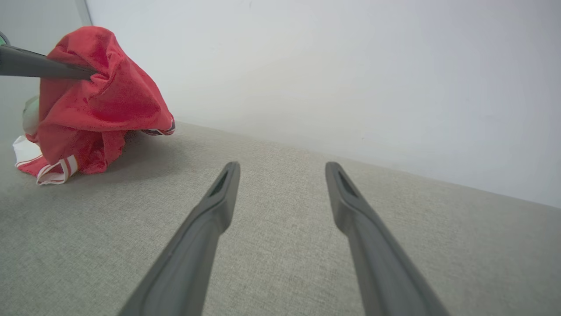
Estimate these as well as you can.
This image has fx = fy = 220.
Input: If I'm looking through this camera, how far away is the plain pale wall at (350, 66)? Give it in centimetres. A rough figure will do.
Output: About 48 cm.
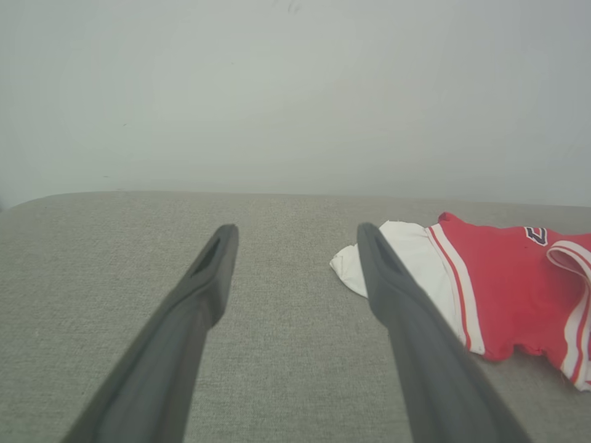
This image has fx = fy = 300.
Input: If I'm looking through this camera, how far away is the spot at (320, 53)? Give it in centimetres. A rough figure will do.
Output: About 52 cm.
